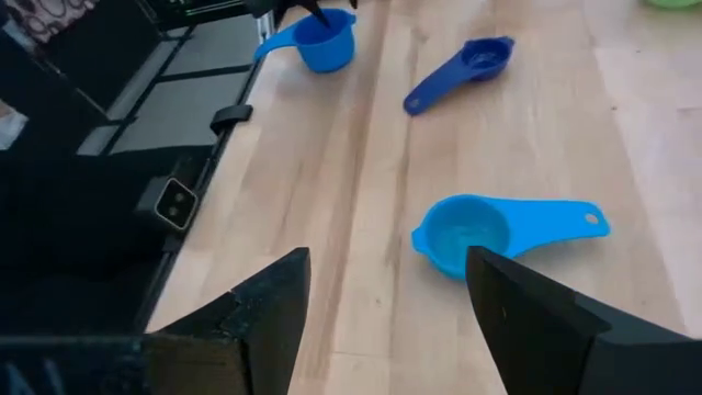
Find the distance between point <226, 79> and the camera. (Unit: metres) Around 2.038 m.
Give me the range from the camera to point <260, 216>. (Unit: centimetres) Around 36.7 cm.
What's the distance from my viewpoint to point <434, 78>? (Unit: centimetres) Around 38.3 cm.
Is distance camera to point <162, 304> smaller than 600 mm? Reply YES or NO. YES.
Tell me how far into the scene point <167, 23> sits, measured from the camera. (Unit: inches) Around 26.7 in.
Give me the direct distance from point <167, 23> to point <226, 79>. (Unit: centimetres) Around 145.4 cm.
